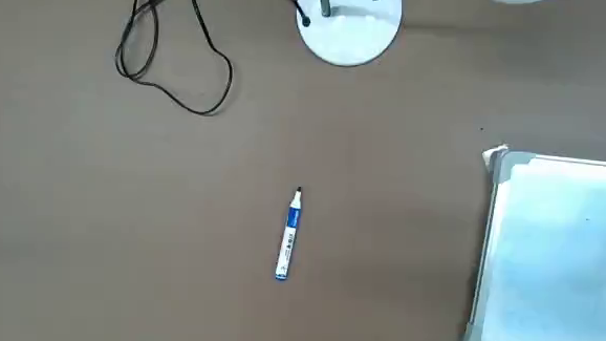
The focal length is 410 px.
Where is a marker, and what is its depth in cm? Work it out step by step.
Position in the image: (288, 236)
Opposite edges: (280, 279), (299, 188)
Apparent size = √((299 - 280)² + (279 - 188)²) = 93 px
Real size ≈ 13.1 cm
Distance from the camera = focal length × real size / apparent size = 410 × 13.1 / 93 = 57.8 cm
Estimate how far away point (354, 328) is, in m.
0.601
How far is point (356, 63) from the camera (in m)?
0.551
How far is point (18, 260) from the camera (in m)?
0.607
